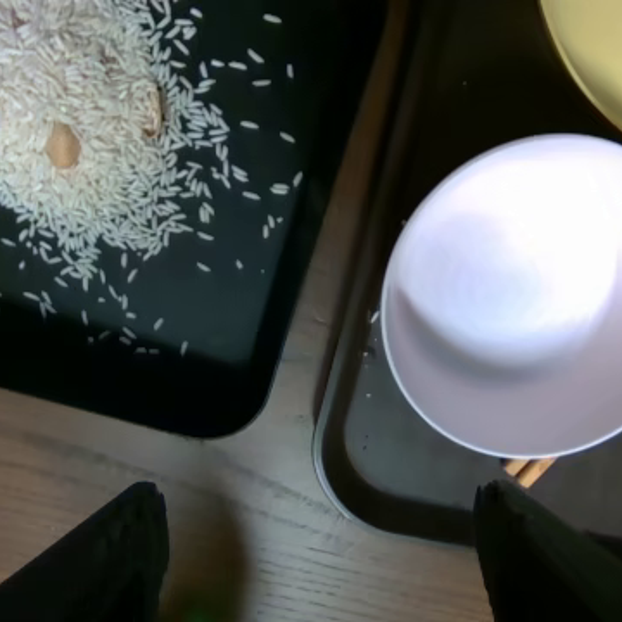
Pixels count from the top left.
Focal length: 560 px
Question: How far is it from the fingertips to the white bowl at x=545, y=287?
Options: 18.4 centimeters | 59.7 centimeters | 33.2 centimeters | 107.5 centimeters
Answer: 18.4 centimeters

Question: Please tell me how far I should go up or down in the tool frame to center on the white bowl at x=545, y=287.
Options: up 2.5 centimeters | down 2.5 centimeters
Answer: down 2.5 centimeters

